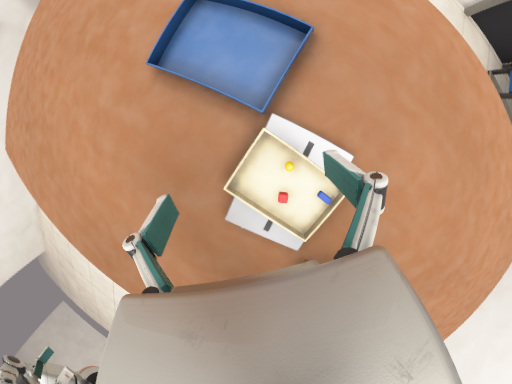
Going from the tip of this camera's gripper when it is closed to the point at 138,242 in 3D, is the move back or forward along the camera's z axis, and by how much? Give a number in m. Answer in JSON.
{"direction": "back", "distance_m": 0.059}

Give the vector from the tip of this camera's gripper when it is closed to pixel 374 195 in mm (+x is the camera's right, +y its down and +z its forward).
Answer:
(80, 10, -70)

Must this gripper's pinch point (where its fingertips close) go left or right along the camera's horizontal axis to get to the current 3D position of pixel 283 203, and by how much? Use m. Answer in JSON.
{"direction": "right", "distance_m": 0.045}

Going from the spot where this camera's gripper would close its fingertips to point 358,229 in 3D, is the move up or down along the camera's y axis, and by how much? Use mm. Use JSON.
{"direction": "down", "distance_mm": 24}

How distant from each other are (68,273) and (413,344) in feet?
13.030

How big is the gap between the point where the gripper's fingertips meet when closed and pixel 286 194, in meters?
0.080

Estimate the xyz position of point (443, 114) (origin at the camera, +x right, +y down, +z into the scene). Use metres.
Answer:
(0.302, -0.125, 0.190)

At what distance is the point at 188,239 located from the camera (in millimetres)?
302

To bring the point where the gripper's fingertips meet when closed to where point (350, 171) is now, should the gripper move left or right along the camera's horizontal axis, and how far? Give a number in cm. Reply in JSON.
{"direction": "right", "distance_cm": 7.4}

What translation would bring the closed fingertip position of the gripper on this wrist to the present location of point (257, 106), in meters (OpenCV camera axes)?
(0.011, -0.099, 0.053)

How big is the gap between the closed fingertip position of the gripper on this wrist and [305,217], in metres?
0.120

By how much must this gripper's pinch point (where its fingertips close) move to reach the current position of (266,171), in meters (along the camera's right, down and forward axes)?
(0.022, -0.018, 0.069)

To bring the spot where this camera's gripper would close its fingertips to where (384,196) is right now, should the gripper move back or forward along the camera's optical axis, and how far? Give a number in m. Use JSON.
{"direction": "back", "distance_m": 0.067}

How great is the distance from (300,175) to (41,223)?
3840 millimetres

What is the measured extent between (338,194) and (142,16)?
1.378 feet

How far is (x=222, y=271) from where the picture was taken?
0.316 meters

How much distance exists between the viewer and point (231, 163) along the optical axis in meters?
0.254

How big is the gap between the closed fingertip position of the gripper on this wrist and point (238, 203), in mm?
95

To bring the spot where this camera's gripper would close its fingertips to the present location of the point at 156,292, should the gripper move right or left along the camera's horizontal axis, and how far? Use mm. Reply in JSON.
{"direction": "left", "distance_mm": 28}

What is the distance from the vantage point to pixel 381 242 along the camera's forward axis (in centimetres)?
26.9
